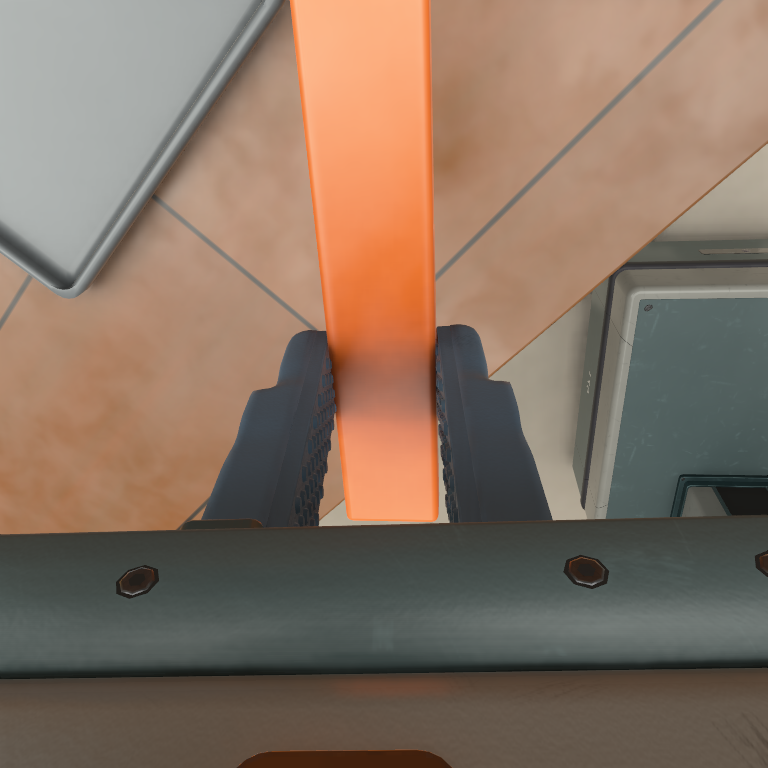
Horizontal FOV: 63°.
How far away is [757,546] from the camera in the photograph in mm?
71

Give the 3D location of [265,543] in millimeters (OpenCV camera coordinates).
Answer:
(-14, 19, 76)

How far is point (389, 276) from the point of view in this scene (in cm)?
14.0

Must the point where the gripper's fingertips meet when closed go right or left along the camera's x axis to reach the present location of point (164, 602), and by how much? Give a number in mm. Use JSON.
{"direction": "left", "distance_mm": 24}

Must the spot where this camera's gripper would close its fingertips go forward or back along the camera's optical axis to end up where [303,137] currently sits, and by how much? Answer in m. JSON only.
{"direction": "forward", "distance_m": 0.095}

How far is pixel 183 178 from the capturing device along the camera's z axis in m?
0.271

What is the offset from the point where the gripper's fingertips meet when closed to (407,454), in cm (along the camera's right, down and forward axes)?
(0.6, 2.4, 0.0)

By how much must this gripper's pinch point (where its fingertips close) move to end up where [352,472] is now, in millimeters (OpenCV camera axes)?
(-9, 29, 5)

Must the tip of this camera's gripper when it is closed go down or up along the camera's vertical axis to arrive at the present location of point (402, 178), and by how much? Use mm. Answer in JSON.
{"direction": "up", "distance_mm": 37}

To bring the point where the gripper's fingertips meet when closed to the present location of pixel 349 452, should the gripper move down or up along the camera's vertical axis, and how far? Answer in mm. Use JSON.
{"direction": "down", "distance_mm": 24}

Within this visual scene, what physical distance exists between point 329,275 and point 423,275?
0.021 m

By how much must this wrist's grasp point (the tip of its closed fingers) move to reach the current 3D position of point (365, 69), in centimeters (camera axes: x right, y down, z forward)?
(-0.4, -5.4, -4.3)

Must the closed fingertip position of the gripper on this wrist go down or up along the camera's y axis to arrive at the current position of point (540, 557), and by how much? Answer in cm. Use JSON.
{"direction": "down", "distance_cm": 2.5}

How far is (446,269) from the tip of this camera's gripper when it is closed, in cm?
12.8

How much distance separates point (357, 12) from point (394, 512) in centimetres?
11.9

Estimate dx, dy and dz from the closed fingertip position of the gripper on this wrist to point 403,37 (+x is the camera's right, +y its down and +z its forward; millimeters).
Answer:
(3, -59, -46)

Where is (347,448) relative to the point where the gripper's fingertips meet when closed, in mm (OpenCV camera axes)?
(-10, 23, 1)

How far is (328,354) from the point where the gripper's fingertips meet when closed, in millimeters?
17

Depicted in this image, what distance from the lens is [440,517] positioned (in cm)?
146.8

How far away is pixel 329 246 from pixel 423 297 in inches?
0.94
